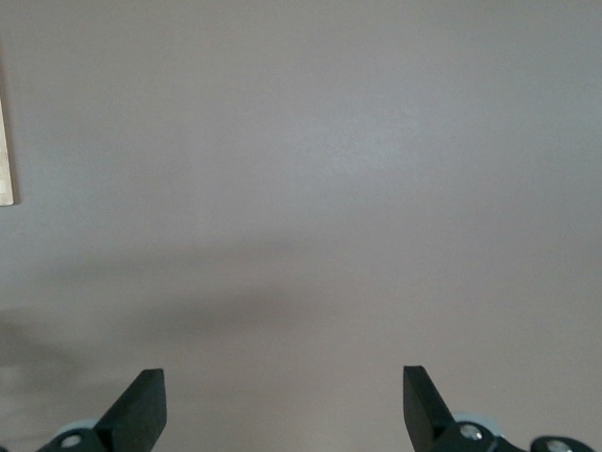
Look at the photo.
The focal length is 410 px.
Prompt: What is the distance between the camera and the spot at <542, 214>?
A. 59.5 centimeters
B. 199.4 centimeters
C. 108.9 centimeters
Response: A

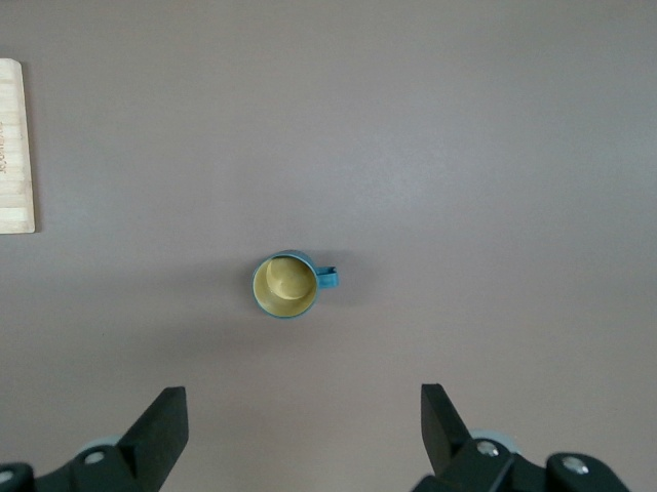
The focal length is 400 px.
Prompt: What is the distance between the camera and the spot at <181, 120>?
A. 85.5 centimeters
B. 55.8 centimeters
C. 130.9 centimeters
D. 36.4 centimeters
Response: B

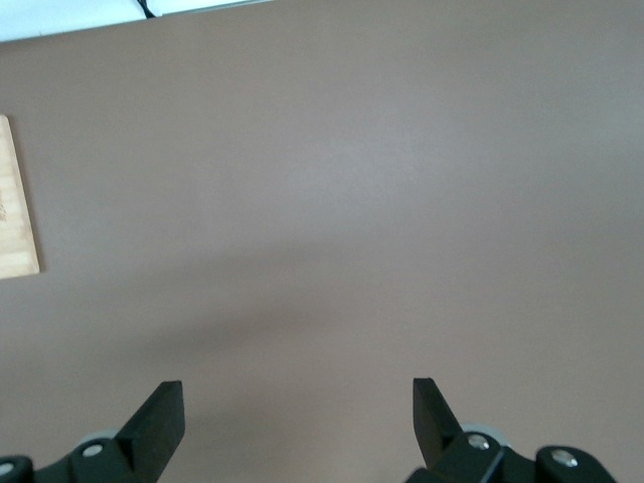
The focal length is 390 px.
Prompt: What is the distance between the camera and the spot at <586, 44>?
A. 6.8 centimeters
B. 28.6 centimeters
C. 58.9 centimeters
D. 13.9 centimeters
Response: C

